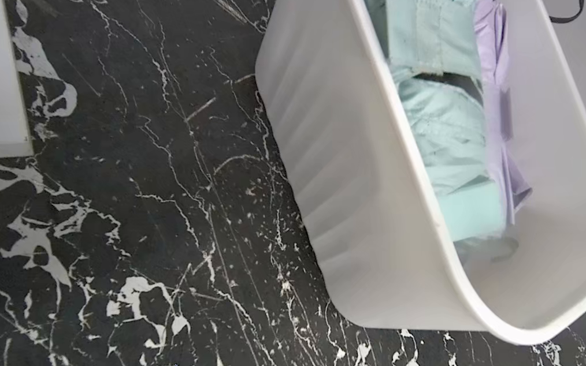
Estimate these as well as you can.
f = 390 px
The spot at pixel (563,244) is how far from the spot at pixel (400,76) (inches)? Number only.
6.3
Please tell me the depth of the spot at pixel (400,76) as seen from the camera. I need it in inches. Number only.
6.7
From the camera, how far is the spot at pixel (134,355) (inches)? Number only.
8.3
Distance from camera: which is greater, the spot at pixel (445,113) or the spot at pixel (16,79)?
spot at pixel (16,79)
For this image, determine the depth of the spot at pixel (103,332). I need it in inches. Number only.
8.3
In this picture, how far from the camera is the spot at pixel (405,33) (inches)? Number only.
6.5
Checking: how far is the spot at pixel (103,332) from the spot at pixel (16,79) (inches)? Number only.
5.0
The spot at pixel (563,244) — depth (inches)? Number only.
8.8
